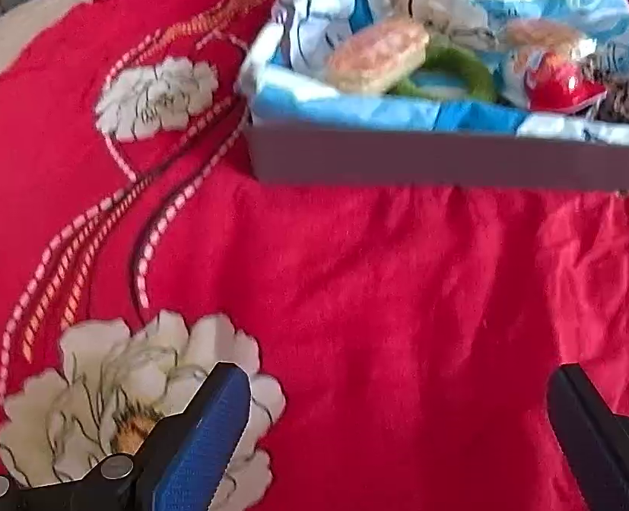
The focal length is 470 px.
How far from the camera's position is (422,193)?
0.246 m

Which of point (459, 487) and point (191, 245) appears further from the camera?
point (191, 245)

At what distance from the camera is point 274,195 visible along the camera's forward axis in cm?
25.0

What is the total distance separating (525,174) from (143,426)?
0.225m

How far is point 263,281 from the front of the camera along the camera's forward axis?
0.215 m

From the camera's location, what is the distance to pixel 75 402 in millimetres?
171

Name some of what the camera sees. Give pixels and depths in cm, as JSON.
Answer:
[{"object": "red bedspread", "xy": [411, 332], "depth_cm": 19.3}]

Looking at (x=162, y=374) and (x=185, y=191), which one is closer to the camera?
(x=162, y=374)

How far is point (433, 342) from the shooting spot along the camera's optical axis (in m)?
0.189

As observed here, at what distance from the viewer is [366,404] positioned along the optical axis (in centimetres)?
17.4

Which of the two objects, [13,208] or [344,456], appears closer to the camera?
[344,456]

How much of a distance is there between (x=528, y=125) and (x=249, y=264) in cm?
16.1

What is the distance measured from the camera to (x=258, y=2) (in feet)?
1.294

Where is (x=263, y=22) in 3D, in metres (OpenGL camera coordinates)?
(-0.050, 0.194, -0.361)

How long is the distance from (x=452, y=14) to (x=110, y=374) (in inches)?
11.89

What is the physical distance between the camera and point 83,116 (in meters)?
0.285

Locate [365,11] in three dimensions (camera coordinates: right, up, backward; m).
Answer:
(0.036, 0.206, -0.357)
